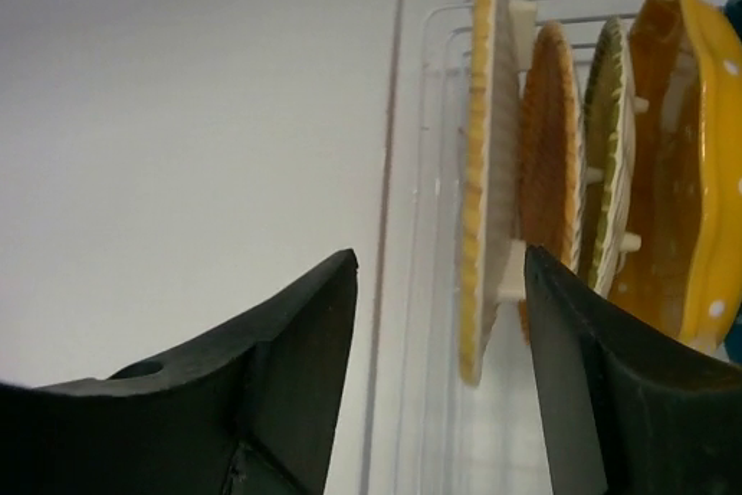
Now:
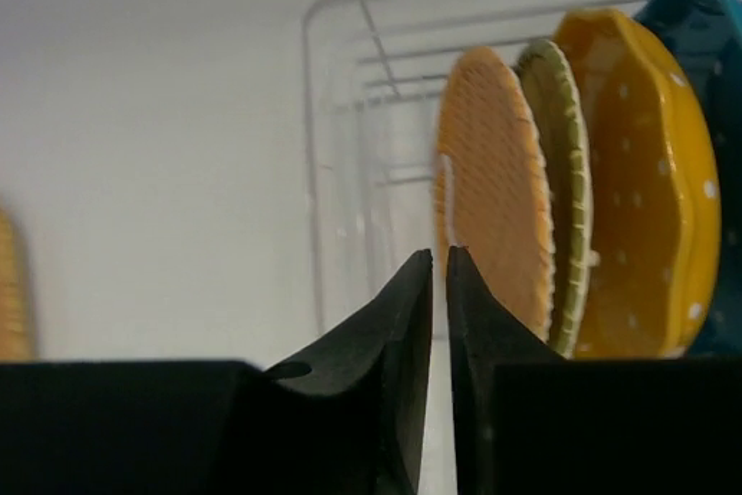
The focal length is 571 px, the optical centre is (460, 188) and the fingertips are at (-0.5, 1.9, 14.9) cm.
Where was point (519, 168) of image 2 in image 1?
[561, 145]
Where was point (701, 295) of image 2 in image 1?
[725, 293]
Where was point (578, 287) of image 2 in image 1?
[598, 268]
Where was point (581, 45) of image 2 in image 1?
[664, 24]
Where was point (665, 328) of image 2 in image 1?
[682, 319]
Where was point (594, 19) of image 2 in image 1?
out of view
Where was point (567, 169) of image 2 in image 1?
[606, 150]
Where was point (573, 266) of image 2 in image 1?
[596, 247]
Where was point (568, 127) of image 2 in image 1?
[612, 108]
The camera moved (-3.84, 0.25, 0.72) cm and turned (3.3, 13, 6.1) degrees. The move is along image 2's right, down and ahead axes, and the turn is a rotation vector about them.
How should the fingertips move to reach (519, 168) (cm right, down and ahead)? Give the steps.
In image 1: (561, 145)
Lens distortion: small
Corrected for the turn = (561, 145) rotated by (-3.3, -13, -6.1) degrees = (427, 175)
Parallax in x = 427 - 519 = -92 px
Pixels from centre = 427 - 460 = -33 px
Depth = (focal length * move right - pixels from centre * move ahead) / parallax = (571 * (-3.84) - (-33) * 0.72) / (-92) = (-2192.64 - (-23.76)) / (-92) = -2168.88 / (-92) = 23.6 cm
Right of the camera = (x - centre x) * depth / focal length = (519 - 460) * 23.6 / 571 = 2.4 cm
Down from the camera = (y - centre y) * depth / focal length = (168 - 188) * 23.6 / 571 = -0.8 cm
From the fingertips = (right, down, depth) - fingertips = (2.4, -0.8, 23.6) - (-0.5, 1.9, 14.9) = (2.9, -2.7, 8.7) cm
Would the fingertips close on that exact spot? no
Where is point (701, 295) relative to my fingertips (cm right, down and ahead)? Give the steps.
In image 1: (725, 293)
Lens distortion: small
Corrected for the turn = (725, 293) rotated by (-3.3, -13, -6.1) degrees = (593, 298)
Parallax in x = 593 - 701 = -108 px
Pixels from centre = 593 - 460 = 133 px
Depth = (focal length * move right - pixels from centre * move ahead) / parallax = (571 * (-3.84) - 133 * 0.72) / (-108) = (-2192.64 - 95.76) / (-108) = -2288.4 / (-108) = 21.2 cm
Right of the camera = (x - centre x) * depth / focal length = (701 - 460) * 21.2 / 571 = 8.9 cm
Down from the camera = (y - centre y) * depth / focal length = (295 - 188) * 21.2 / 571 = 4.0 cm
From the fingertips = (right, down, depth) - fingertips = (8.9, 4.0, 21.2) - (-0.5, 1.9, 14.9) = (9.4, 2.1, 6.3) cm
Would the fingertips close on that exact spot? no
